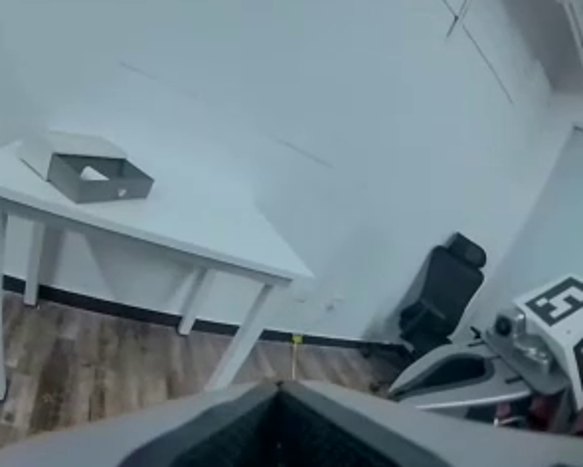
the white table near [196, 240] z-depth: 2 ft
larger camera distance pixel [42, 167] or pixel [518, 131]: pixel [518, 131]
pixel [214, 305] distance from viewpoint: 5 ft
